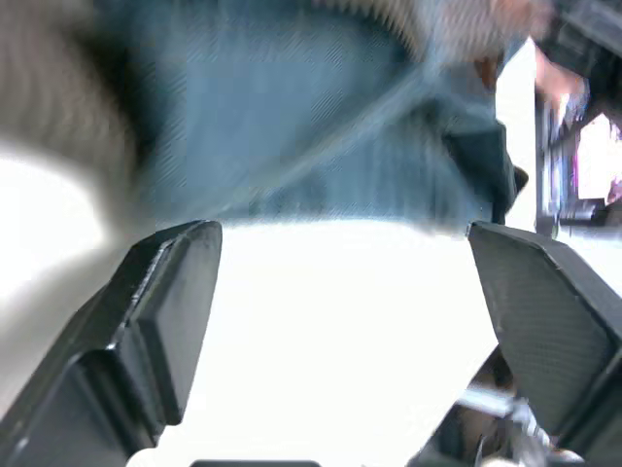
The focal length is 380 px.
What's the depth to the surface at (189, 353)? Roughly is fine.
about 3 in
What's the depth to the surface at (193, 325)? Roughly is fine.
about 3 in
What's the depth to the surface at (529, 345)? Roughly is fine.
about 3 in
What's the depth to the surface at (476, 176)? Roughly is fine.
about 8 in
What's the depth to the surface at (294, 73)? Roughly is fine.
about 4 in
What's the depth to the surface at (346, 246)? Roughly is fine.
about 6 in
